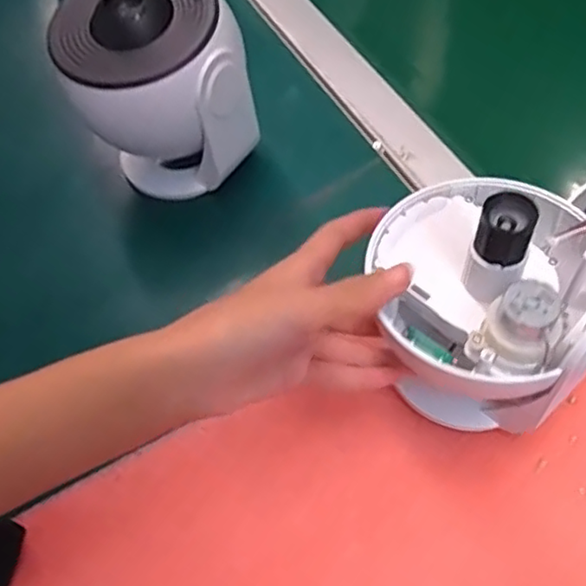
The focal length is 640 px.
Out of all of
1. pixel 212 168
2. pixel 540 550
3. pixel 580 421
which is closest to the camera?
pixel 540 550

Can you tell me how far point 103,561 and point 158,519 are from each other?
33 mm

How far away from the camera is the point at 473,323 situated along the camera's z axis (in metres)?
0.287

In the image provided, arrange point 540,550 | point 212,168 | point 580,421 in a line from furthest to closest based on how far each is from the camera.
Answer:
1. point 212,168
2. point 580,421
3. point 540,550

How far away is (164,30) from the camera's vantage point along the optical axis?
405mm

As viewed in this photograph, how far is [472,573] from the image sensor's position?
292 millimetres

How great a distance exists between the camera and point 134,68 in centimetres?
39.7

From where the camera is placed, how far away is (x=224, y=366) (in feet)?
0.920

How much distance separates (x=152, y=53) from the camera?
15.69 inches

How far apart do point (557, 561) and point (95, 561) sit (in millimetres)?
233

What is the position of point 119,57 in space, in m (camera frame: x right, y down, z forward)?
(-0.099, -0.135, 0.401)

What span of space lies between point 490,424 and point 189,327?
16.5cm

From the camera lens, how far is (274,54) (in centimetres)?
54.9

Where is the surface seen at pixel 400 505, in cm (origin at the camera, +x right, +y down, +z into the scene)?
(5.6, 11.0, 31.5)

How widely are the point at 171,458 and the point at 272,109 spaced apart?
11.42 inches

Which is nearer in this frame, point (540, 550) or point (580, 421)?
point (540, 550)

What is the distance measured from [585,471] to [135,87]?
0.331 metres

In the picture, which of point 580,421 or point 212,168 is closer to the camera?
point 580,421

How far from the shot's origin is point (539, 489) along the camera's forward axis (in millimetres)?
312

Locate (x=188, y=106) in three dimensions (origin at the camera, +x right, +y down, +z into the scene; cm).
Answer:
(-6.2, -11.1, 41.1)

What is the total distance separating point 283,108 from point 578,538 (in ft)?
1.228

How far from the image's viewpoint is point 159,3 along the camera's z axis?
1.343ft
